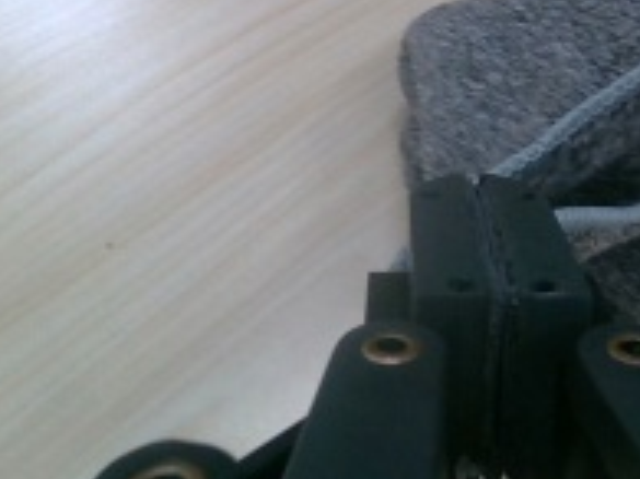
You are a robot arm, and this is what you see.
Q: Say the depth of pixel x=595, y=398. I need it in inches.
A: Approximately 2.6 inches.
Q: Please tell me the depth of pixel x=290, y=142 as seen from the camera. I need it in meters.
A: Approximately 0.273 meters.
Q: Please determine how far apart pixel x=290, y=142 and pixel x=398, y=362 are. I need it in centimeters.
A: Approximately 20.9 centimeters.
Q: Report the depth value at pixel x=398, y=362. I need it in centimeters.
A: Approximately 7.1 centimeters.
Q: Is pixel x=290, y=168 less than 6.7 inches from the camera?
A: No.
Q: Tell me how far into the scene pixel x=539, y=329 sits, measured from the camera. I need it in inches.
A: Approximately 3.0 inches.
